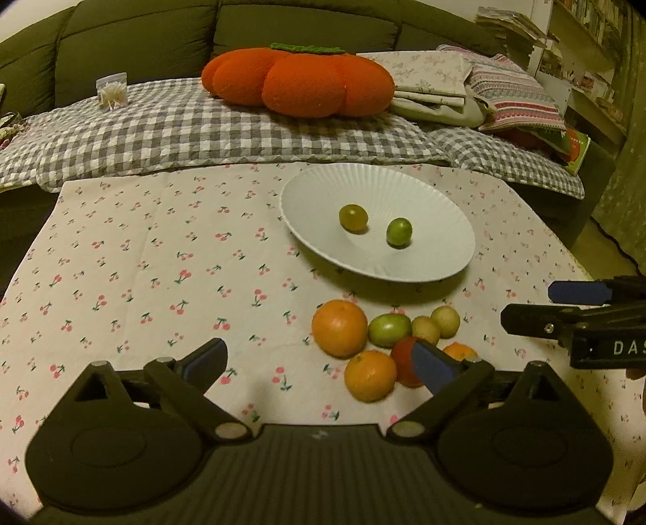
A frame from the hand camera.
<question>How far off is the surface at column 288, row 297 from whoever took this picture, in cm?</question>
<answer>25.6 centimetres</answer>
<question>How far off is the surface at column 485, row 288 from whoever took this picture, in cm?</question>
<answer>29.6 centimetres</answer>
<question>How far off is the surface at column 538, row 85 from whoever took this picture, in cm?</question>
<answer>58.1 centimetres</answer>
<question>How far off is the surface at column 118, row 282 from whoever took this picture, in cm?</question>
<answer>24.2 centimetres</answer>
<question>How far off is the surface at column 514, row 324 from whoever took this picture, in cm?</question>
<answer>14.4 centimetres</answer>
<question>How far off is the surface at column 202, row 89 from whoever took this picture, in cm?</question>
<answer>56.6 centimetres</answer>
